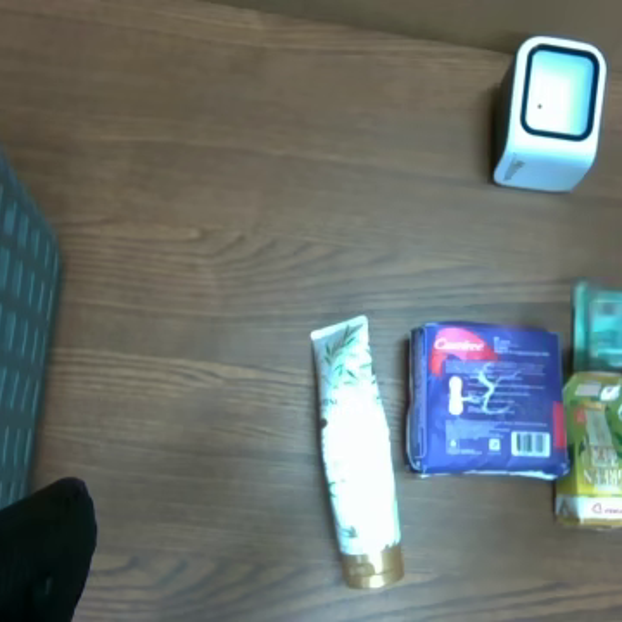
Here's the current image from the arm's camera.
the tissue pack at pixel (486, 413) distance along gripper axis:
30.3 centimeters
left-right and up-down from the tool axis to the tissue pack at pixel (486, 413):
8.6 centimeters right and 20.3 centimeters down
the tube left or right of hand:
left
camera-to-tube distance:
44.4 centimeters
